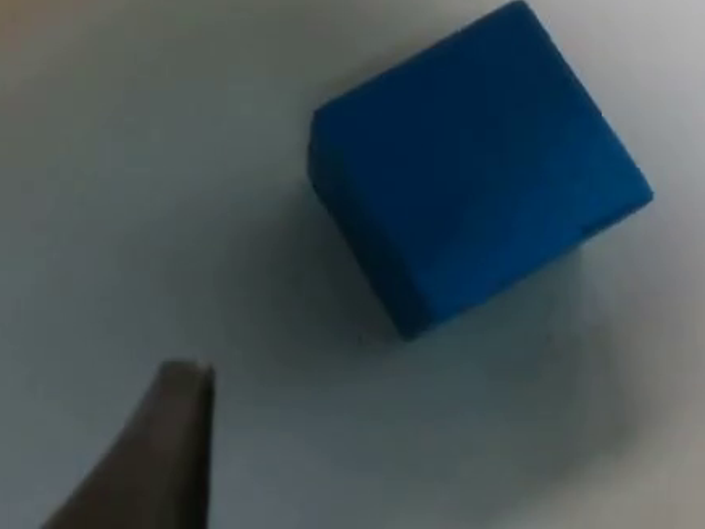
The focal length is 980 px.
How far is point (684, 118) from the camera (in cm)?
24.5
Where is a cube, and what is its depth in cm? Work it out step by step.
Position in the image: (475, 166)
Endpoints: (405, 60), (532, 272)
Span in pixels = sqrt((532 - 405)**2 + (272 - 60)**2) = 247 px
True span ~ 4.7 cm
Depth = focal length * true span / span in pixels = 980 * 4.7 / 247 = 18.6 cm
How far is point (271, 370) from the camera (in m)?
0.23
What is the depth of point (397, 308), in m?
0.22
